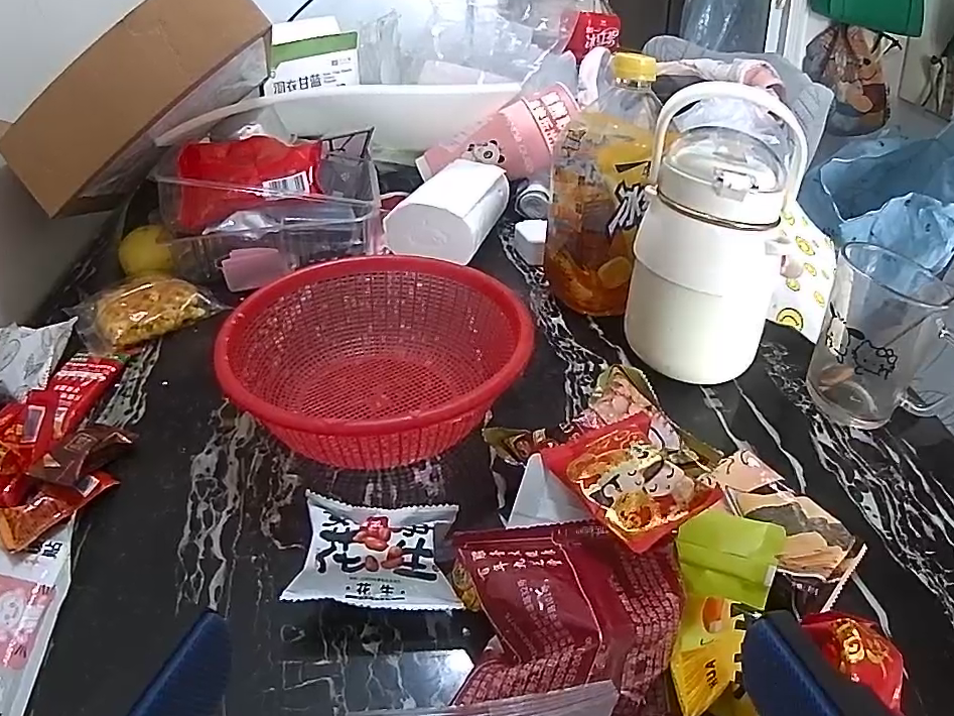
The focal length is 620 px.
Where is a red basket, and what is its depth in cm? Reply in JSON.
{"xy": [374, 355], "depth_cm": 41.2}
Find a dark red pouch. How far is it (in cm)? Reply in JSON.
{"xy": [570, 609], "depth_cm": 21.9}
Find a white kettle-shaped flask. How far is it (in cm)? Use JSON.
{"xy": [704, 254], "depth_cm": 33.6}
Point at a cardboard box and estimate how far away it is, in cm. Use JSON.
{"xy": [131, 93], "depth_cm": 36.5}
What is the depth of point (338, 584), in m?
0.251
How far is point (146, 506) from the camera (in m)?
0.306
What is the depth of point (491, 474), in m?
0.336
